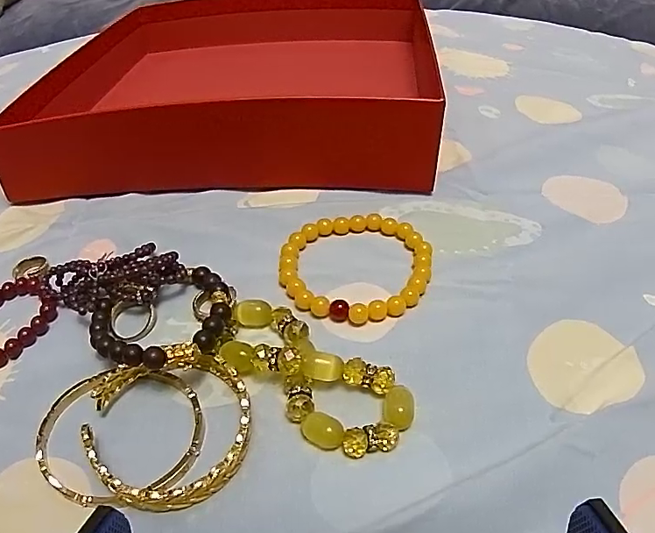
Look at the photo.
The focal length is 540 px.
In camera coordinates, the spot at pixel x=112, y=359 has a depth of 17.8 cm.
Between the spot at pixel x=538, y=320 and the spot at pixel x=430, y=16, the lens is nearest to the spot at pixel x=538, y=320.
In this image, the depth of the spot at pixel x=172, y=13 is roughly 42.9 cm.
